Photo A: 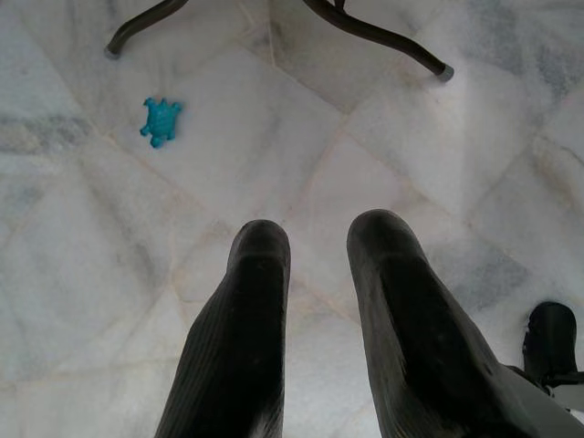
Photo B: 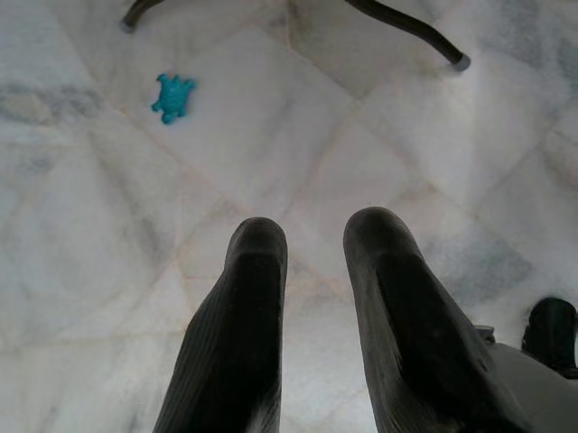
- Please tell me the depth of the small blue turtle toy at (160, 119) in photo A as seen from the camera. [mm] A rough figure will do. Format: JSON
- {"value_mm": 686}
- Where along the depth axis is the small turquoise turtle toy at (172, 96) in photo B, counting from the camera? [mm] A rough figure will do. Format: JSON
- {"value_mm": 676}
